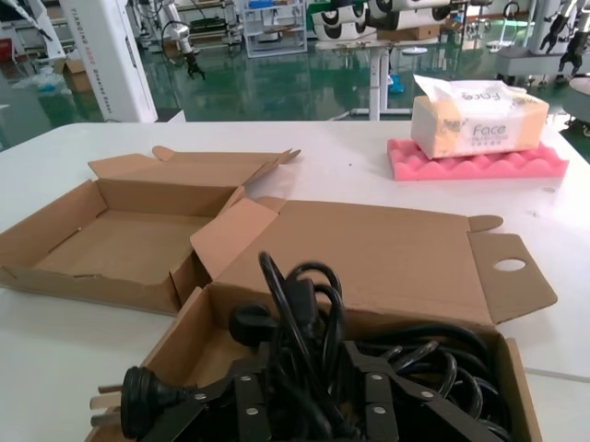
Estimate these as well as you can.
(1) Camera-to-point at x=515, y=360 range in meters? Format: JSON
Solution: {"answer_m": 0.225}
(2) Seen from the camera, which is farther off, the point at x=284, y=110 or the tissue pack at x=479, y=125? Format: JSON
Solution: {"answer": "point at x=284, y=110"}
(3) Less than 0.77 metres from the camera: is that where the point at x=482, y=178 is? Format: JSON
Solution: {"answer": true}
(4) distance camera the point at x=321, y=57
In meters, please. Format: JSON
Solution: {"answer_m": 5.118}
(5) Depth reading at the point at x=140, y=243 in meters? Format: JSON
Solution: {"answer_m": 0.456}
